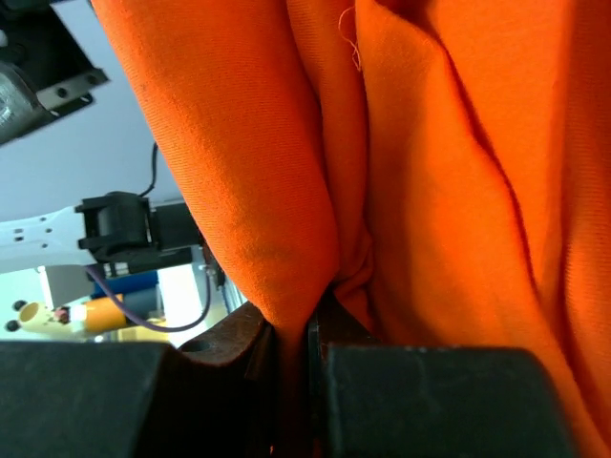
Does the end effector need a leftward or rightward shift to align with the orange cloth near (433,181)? Confirmed: right.
